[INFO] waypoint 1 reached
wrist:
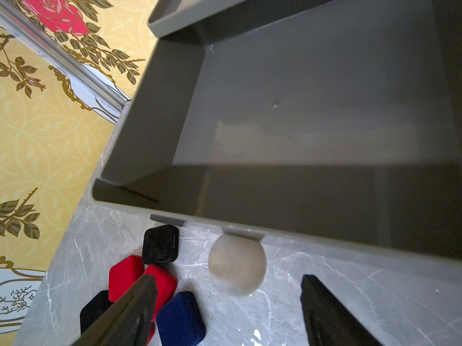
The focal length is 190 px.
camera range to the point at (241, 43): 16.6 centimetres.
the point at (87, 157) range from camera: 58.0 centimetres.
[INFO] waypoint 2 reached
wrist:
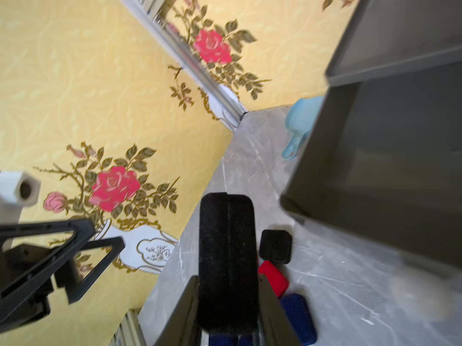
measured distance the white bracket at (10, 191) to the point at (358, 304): 42.9 centimetres.
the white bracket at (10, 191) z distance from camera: 18.9 centimetres.
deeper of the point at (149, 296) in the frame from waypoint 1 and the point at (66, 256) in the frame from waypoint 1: The point at (66, 256) in the frame from waypoint 1.
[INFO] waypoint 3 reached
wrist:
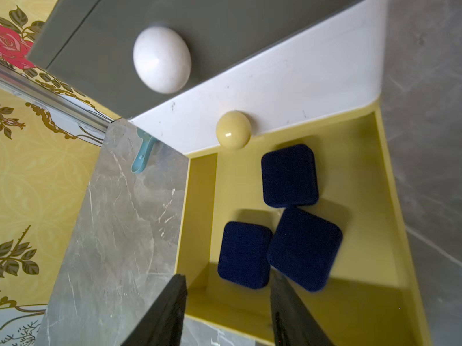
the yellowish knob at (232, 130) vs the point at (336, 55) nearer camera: The point at (336, 55).
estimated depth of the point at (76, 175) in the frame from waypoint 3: 57.7 centimetres.
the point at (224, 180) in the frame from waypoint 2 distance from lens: 60.5 centimetres.
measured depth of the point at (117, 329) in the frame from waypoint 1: 6.6 centimetres.
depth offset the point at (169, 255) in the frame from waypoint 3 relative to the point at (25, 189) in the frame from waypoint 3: -18.5 centimetres.
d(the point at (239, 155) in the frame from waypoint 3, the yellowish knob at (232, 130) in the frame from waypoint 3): 13.3 centimetres.
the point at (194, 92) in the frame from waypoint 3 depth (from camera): 13.7 centimetres.
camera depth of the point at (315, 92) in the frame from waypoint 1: 12.9 centimetres.
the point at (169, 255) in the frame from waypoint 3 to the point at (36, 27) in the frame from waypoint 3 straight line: 47.4 centimetres.
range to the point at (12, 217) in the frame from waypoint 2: 19.6 centimetres.
